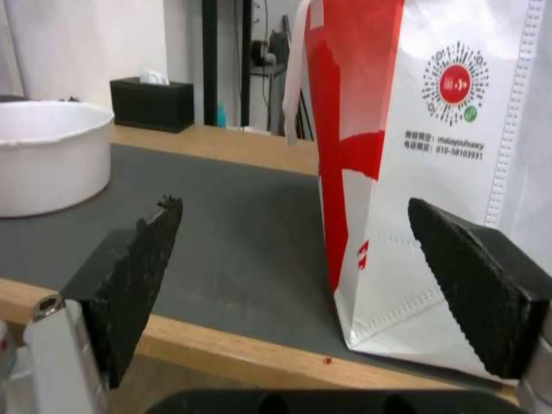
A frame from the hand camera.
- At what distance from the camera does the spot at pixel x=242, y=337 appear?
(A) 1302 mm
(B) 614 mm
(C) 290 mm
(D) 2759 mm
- (C) 290 mm
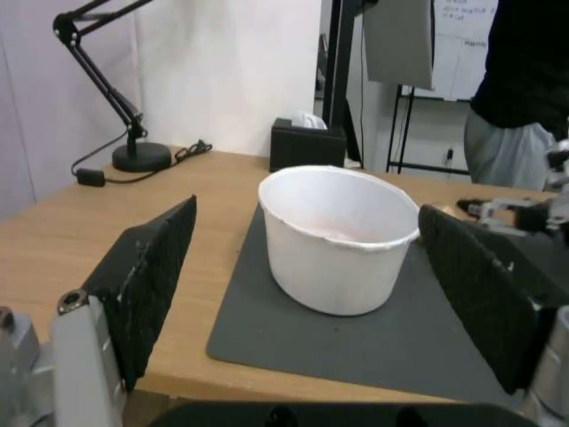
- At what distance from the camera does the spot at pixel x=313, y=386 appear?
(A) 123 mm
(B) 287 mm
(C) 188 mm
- (B) 287 mm
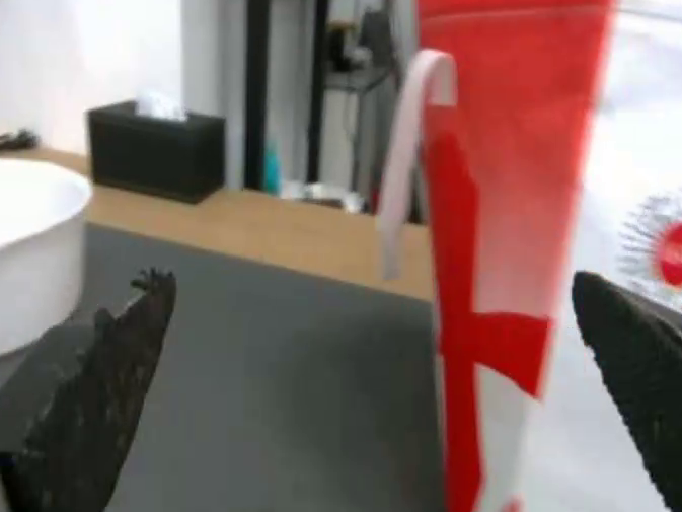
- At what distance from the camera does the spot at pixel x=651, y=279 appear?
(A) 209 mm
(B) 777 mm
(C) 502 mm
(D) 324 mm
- (A) 209 mm
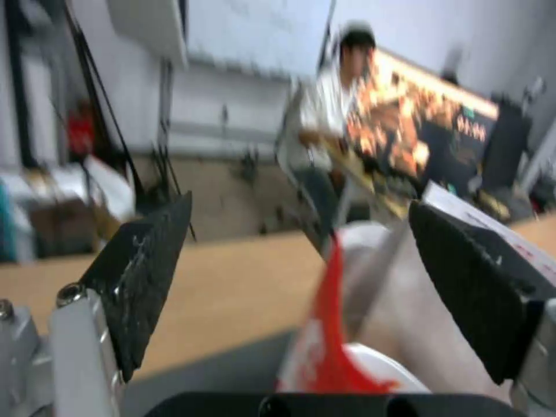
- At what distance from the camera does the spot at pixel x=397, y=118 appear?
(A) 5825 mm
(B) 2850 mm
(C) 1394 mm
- (C) 1394 mm
